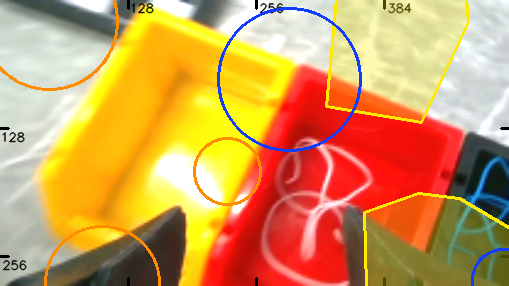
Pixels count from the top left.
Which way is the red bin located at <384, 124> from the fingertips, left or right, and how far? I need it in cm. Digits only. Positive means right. +8.0
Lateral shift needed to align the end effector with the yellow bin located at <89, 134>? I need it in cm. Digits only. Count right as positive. -12.2
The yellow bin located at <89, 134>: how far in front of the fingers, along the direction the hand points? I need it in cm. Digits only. 9.7
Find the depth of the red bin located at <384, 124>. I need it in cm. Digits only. 26.3
